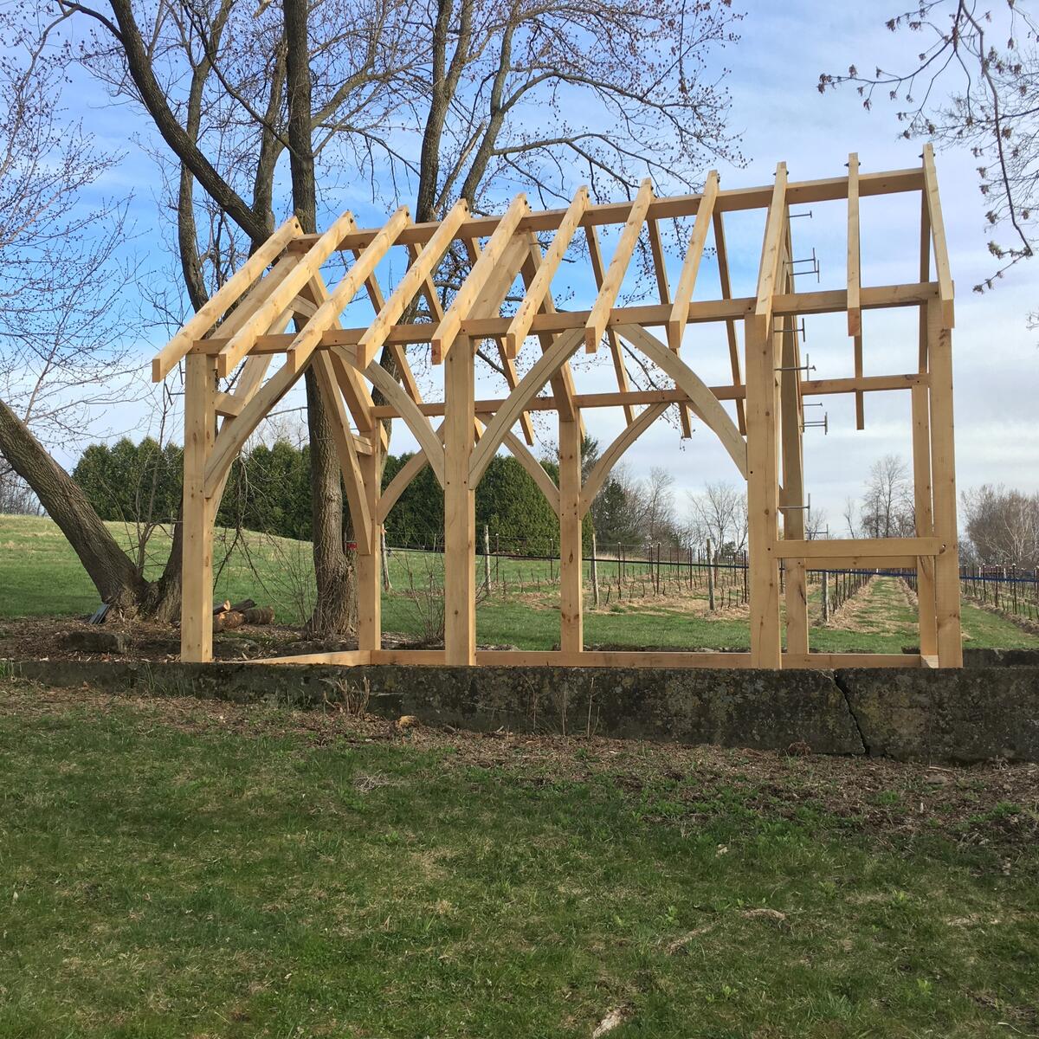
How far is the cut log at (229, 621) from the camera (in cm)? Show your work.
Edge pixels: (212, 623), (245, 618)
Actual size ≈ 39.6 cm
Size in the image = √((245 − 212)² + (623 − 618)²) = 33 px
Focal length ≈ 1040 px
Depth = focal length × actual size / size in the image = 1040 × 39.6 / 33 = 1248.0 cm
